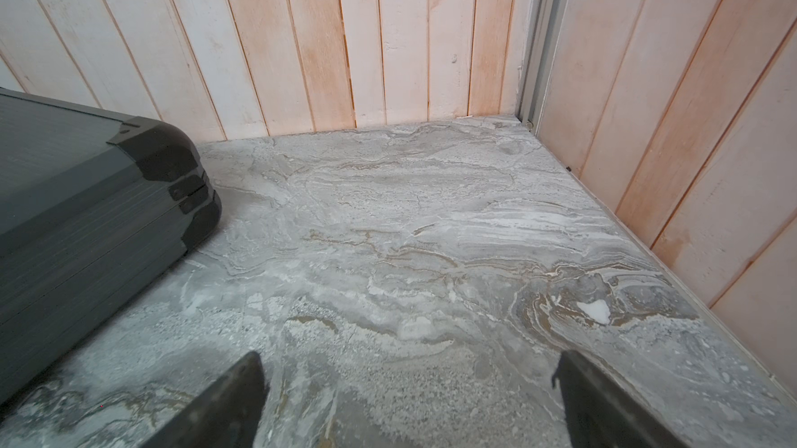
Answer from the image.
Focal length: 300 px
Tell me the horizontal and vertical moves to align the end effector with the dark case at [69, 192]. (in cm) -> Move the gripper 21.3 cm to the left and 0.8 cm up.
What's the range from the camera to the dark case at [69, 192], in cm? -> 18.5 cm or so.
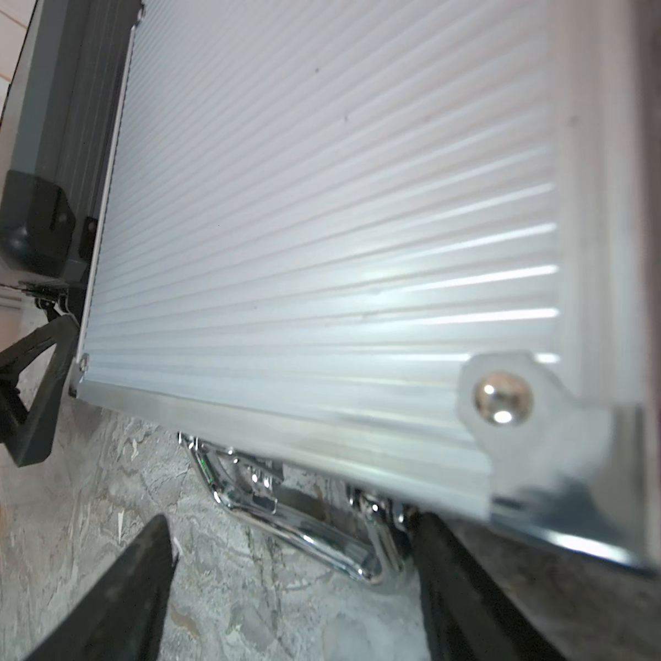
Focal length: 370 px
Tell me the horizontal and vertical moves to align the end effector with the silver case at [332, 229]. (in cm) -> Move the gripper 0.7 cm to the right and 7.0 cm up.
What's the range from the camera to the silver case at [332, 229], in cm? -> 8.0 cm or so.
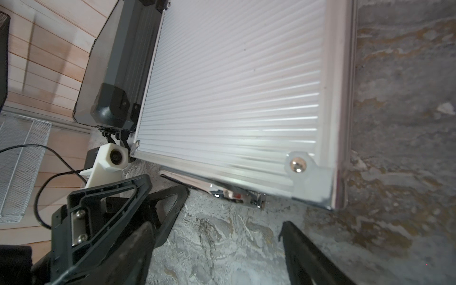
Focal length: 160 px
Tell me the horizontal and vertical moves to align the end effector with the ribbed silver case at [234, 86]. (in cm) -> Move the gripper 0.9 cm to the right and 7.0 cm up.
What's the range from the camera to the ribbed silver case at [234, 86], in cm? -> 10.8 cm or so.
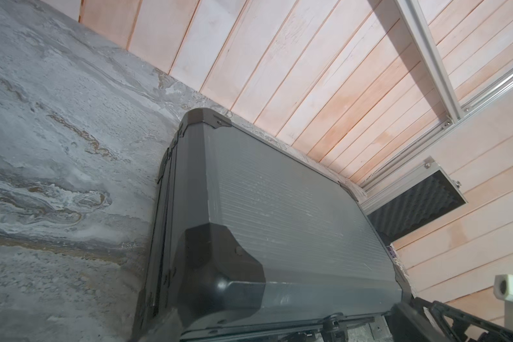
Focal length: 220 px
What's the range from the camera to the black corner cap at [223, 262], in cm? -> 13.7 cm or so.
